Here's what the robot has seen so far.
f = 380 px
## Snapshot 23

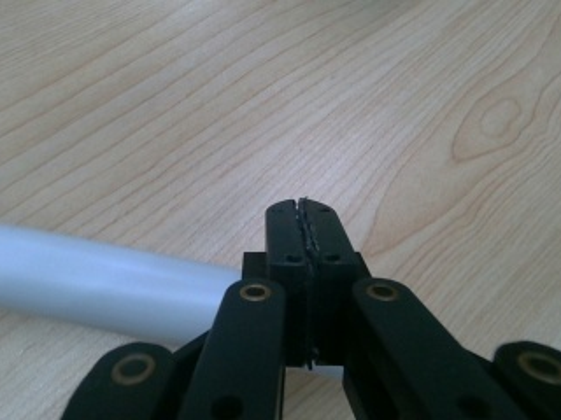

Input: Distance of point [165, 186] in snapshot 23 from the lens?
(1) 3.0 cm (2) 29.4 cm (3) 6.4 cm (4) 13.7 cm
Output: (4)
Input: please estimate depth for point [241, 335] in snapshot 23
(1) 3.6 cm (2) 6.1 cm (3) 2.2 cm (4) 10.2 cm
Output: (2)
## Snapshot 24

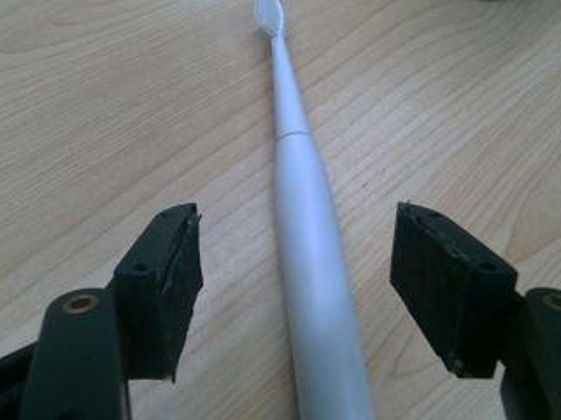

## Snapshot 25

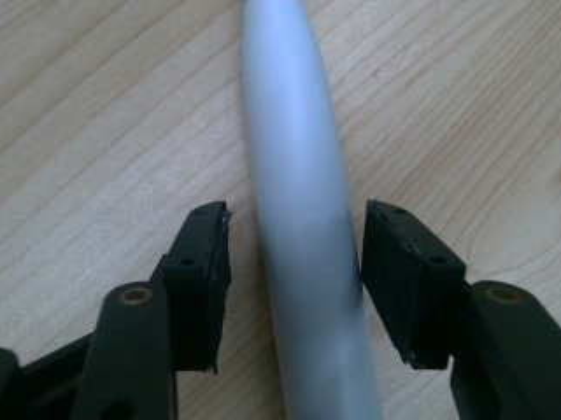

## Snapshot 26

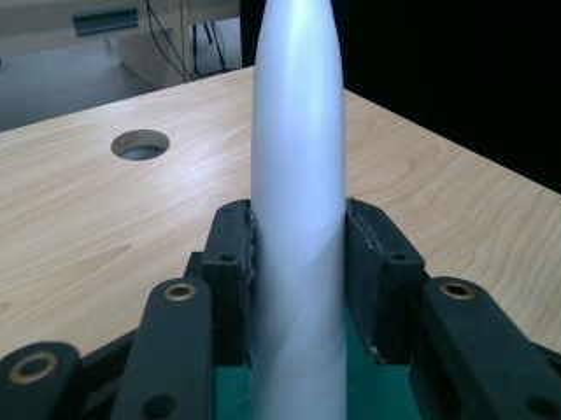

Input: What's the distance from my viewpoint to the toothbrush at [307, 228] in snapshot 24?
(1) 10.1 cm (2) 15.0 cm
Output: (2)
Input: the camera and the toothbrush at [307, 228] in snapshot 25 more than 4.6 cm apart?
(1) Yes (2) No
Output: (1)
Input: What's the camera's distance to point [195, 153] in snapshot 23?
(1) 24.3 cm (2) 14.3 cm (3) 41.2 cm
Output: (2)
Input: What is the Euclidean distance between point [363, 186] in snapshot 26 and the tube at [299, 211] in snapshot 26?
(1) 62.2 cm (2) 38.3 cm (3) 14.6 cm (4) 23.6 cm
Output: (4)
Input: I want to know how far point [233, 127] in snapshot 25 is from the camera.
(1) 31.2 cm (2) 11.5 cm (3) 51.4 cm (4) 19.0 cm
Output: (2)
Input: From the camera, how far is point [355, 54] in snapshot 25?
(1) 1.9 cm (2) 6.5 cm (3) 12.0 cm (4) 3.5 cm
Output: (3)
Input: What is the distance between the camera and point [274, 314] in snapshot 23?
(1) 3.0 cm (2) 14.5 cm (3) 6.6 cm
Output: (3)
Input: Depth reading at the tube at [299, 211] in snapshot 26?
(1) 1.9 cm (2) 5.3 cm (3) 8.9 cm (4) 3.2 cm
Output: (3)
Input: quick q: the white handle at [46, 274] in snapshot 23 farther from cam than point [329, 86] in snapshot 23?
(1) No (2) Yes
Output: (1)
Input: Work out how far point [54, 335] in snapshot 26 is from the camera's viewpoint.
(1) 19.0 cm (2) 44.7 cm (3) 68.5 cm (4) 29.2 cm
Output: (1)
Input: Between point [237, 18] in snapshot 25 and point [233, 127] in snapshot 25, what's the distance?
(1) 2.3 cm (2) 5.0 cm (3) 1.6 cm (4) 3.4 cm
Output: (4)
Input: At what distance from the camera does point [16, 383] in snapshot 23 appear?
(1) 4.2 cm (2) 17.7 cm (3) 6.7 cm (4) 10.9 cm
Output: (4)
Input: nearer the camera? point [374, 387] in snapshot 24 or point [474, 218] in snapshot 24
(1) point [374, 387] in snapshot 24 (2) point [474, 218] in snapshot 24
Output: (1)
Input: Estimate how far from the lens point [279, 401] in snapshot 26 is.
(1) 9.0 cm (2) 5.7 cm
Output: (1)
